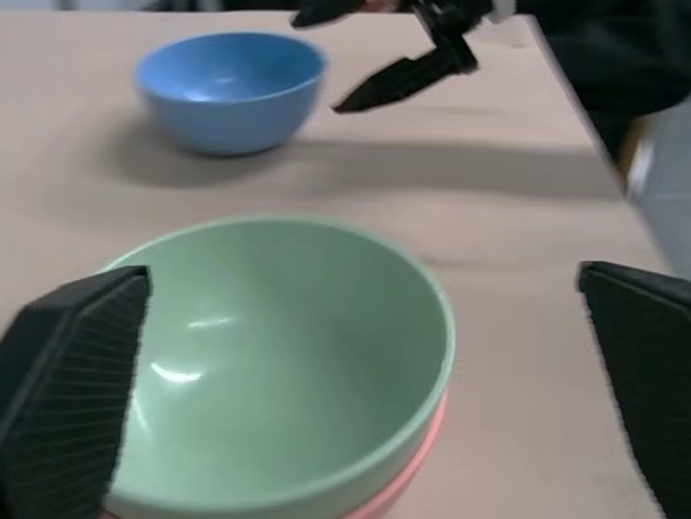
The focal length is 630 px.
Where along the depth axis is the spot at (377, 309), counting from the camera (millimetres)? Around 242 mm
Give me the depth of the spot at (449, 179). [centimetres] Around 39.3 cm
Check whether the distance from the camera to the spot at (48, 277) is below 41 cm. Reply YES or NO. YES
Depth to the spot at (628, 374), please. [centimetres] Around 9.1 cm
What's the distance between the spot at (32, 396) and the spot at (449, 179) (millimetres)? Around 351 mm
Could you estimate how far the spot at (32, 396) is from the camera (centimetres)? Around 6.2 cm
